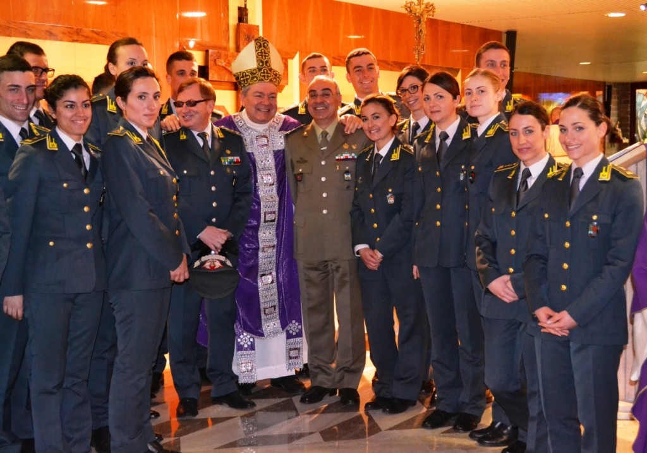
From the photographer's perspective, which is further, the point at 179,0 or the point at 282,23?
the point at 282,23

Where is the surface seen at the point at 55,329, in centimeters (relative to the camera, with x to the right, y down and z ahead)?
(-116, 45, 310)

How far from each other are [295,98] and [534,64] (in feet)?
38.4

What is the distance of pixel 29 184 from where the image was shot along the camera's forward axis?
3068 millimetres

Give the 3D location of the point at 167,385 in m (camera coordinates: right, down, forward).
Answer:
(-1.00, 1.02, 4.62)

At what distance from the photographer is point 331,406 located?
416 centimetres

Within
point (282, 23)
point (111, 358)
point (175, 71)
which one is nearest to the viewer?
point (111, 358)

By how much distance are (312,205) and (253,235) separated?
459mm

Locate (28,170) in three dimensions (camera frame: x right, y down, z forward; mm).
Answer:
(-1267, -241, 3076)

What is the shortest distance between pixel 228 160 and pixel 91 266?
4.05 feet

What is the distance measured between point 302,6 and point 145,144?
22.4 feet

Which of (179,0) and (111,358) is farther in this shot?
(179,0)

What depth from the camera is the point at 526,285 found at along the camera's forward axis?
298cm

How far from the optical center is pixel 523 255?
316 cm

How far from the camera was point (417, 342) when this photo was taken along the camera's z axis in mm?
3984

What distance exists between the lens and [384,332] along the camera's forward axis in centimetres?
407

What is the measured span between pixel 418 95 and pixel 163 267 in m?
1.85

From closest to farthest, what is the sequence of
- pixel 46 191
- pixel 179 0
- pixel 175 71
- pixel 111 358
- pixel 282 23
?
pixel 46 191, pixel 111 358, pixel 175 71, pixel 179 0, pixel 282 23

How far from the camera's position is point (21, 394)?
3.47m

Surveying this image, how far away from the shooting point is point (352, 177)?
416 cm

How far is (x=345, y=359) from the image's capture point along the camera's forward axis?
4.22 metres

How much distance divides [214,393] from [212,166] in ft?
4.39

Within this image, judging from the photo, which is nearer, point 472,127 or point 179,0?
point 472,127
